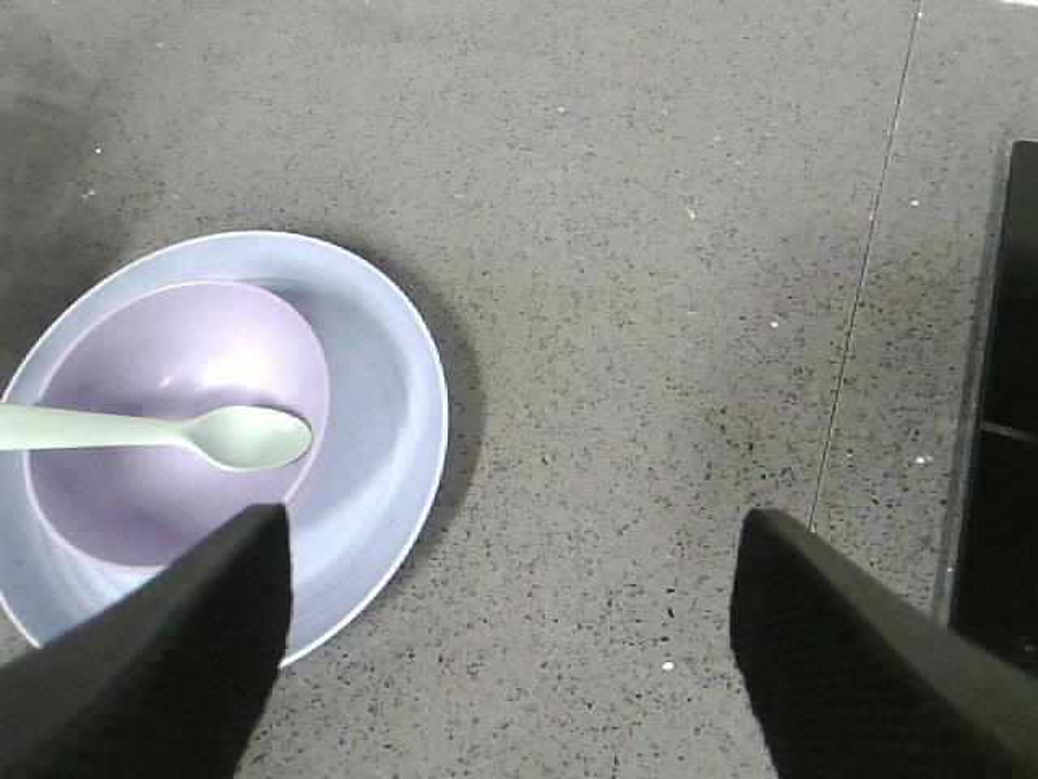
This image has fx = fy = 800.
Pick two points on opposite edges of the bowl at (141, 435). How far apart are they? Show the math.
Real span ≈ 13.2 cm
Edges: (33, 494), (319, 341)
Span in pixels = √((319 − 33)² + (494 − 341)²) = 324 px
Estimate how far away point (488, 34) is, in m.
0.508
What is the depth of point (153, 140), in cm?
49.9
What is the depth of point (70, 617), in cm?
35.7
